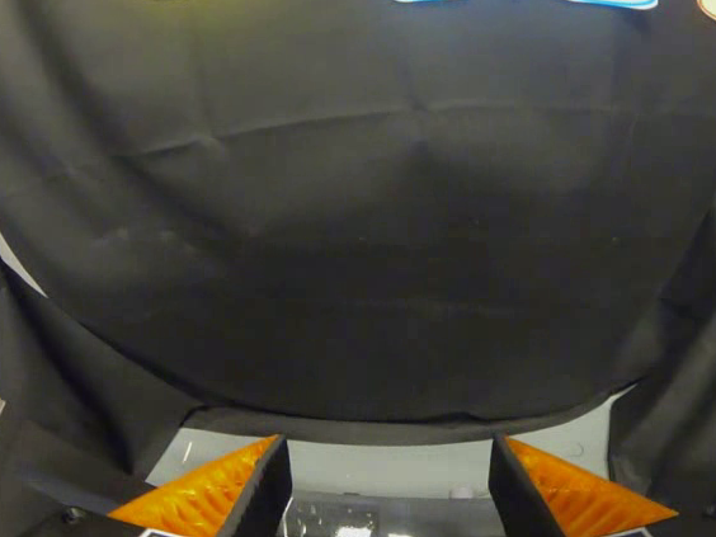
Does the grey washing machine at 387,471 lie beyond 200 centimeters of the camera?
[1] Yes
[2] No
[2] No
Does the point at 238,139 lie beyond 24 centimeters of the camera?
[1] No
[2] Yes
[2] Yes
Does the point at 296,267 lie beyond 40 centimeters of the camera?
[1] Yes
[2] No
[1] Yes
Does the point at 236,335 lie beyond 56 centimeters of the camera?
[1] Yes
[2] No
[1] Yes
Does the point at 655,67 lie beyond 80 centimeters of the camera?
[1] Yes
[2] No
[2] No
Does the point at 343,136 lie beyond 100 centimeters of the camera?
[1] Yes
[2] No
[2] No
